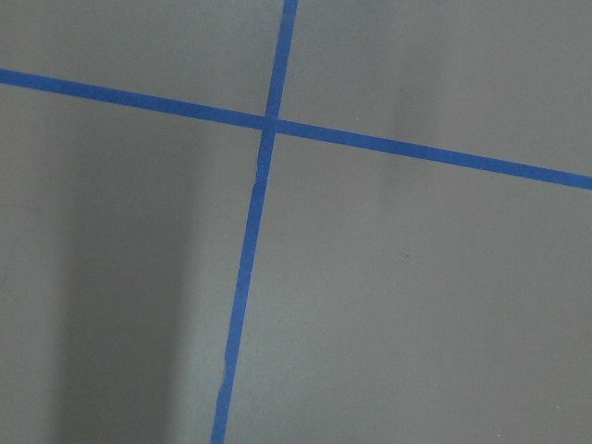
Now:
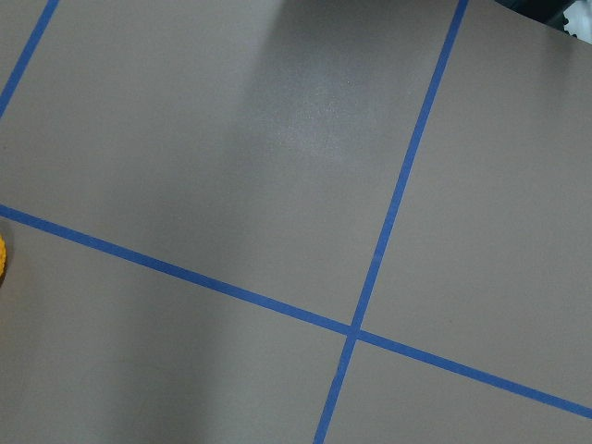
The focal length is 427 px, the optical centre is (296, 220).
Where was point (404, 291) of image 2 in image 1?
[333, 60]
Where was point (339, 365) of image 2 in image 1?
[258, 171]
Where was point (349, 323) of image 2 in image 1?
[262, 114]
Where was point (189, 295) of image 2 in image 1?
[38, 108]
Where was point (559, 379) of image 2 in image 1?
[557, 148]
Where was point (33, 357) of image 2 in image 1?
out of view
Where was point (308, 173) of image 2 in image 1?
out of view
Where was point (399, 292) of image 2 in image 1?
[326, 62]
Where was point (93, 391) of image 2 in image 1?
out of view
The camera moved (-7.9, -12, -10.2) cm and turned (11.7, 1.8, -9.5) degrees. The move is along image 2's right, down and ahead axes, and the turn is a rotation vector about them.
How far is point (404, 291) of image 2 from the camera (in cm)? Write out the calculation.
In image 1: (333, 60)
Lens distortion: small
With the camera's turn undone = (333, 60) rotated by (-11.7, -1.8, 9.5) degrees = (336, 160)
Shift in y = 160 − 291 = -131 px
Pixels from centre = 160 − 220 = -60 px
Depth = (focal length × move down − pixels from centre × move ahead) ÷ shift = (427 × (-12) − (-60) × (-10.2)) ÷ (-131) = (-5124 − 612) ÷ (-131) = -5736 ÷ (-131) = 43.8 cm
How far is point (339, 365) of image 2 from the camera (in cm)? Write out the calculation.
In image 1: (258, 171)
Lens distortion: small
With the camera's turn undone = (258, 171) rotated by (-11.7, -1.8, 9.5) degrees = (246, 251)
Shift in y = 251 − 365 = -114 px
Pixels from centre = 251 − 220 = 31 px
Depth = (focal length × move down − pixels from centre × move ahead) ÷ shift = (427 × (-12) − 31 × (-10.2)) ÷ (-114) = (-5124 − (-316.2)) ÷ (-114) = -4807.8 ÷ (-114) = 42.2 cm
